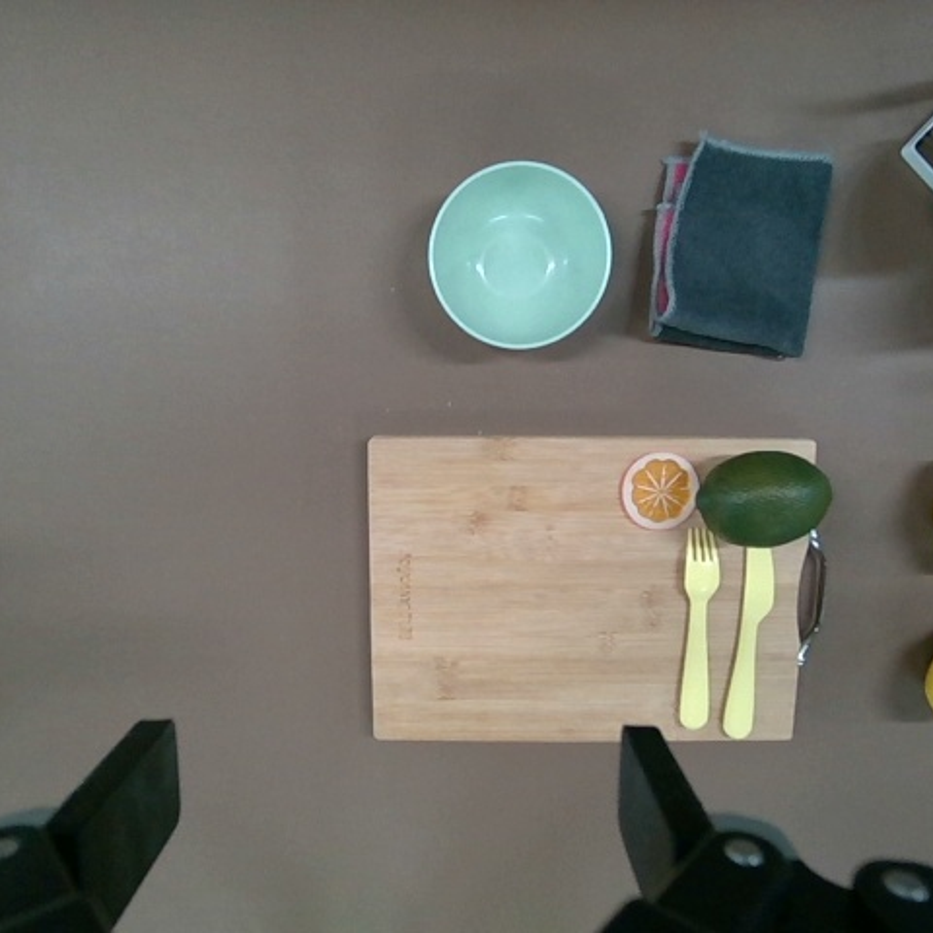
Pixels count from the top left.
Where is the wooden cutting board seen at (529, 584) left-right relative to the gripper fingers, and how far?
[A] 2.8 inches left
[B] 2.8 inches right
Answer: [B] 2.8 inches right
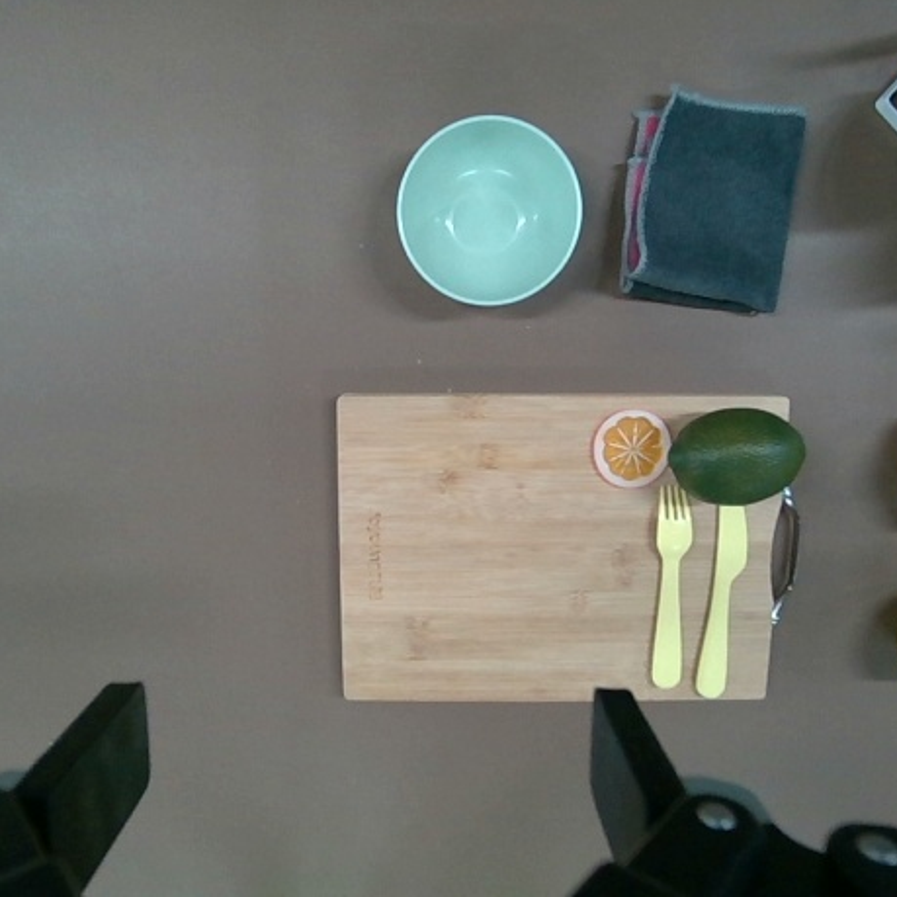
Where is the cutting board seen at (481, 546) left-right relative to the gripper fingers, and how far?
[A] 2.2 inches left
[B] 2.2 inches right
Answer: [B] 2.2 inches right
